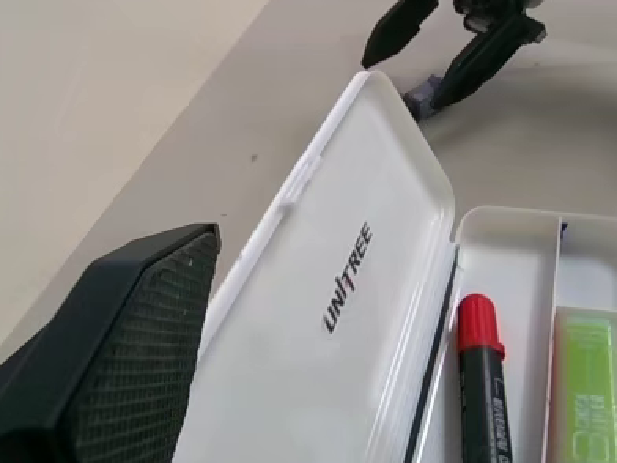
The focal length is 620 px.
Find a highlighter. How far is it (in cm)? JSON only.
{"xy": [605, 441], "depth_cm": 22.3}
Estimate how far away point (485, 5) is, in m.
0.37
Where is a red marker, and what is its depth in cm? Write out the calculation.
Position in the image: (490, 457)
Opposite edges: (462, 440), (511, 438)
Span in the image = √((511 - 462)² + (440 - 438)²) = 49 px
True span ≈ 1.7 cm
Depth = focal length × true span / span in the image = 620 × 1.7 / 49 = 21.5 cm
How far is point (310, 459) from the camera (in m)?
0.19
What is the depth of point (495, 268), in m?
0.30
